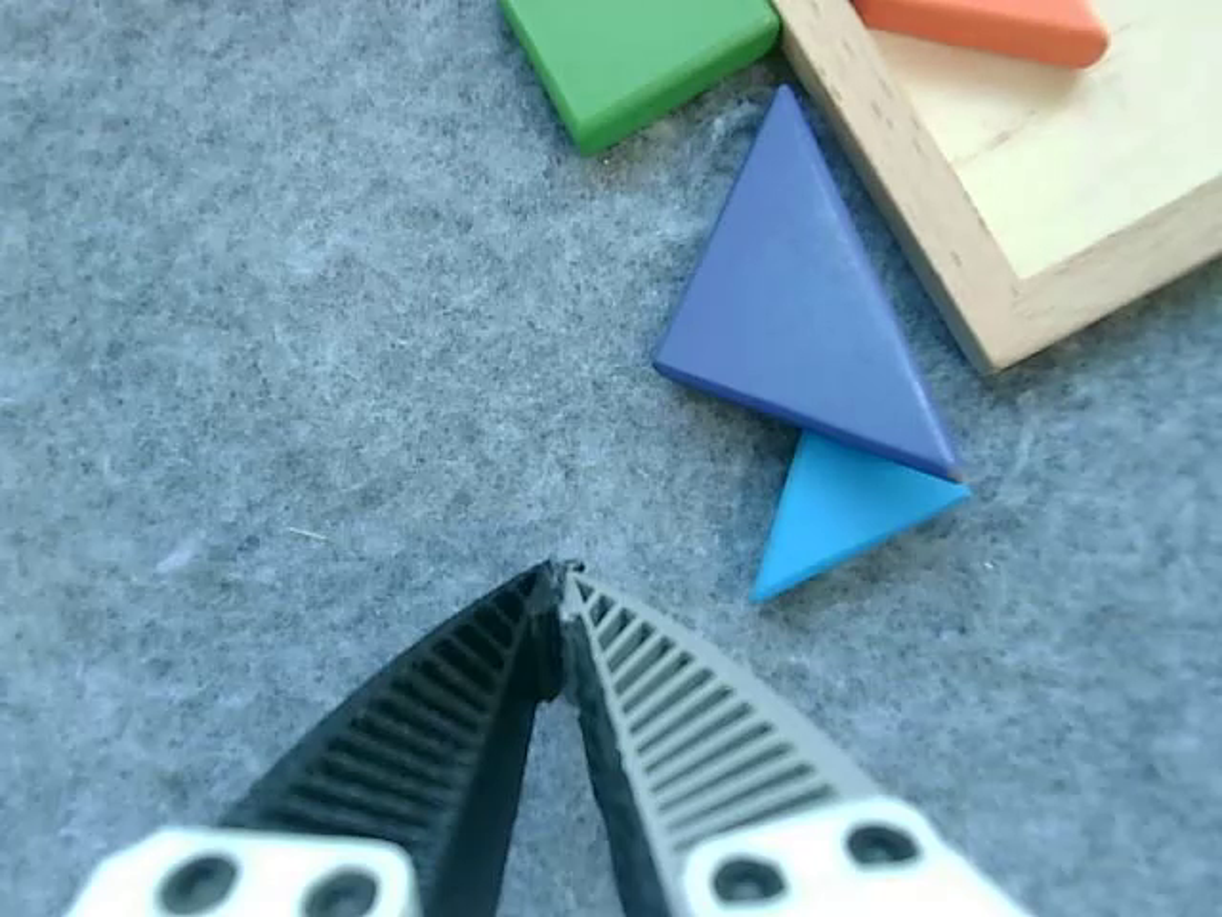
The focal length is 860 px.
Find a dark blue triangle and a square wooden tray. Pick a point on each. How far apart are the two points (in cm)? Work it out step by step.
Dark blue triangle: at (783, 329), depth ~ 12.1 cm
Square wooden tray: at (1045, 195), depth ~ 12.6 cm
Difference in the image plane ~ 4.4 cm
Depth difference = 12.6 - 12.1 = 0.5 cm
Distance = sqrt(difference in the image plane**2 + depth difference**2) = sqrt(4.4**2 + 0.5**2) = 4.4 cm
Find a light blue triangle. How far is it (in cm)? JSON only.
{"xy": [846, 497], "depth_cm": 12.1}
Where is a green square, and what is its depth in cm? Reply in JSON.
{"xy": [617, 62], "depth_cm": 13.2}
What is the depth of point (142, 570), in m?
0.15
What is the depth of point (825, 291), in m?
0.12
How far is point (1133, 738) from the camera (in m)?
0.12
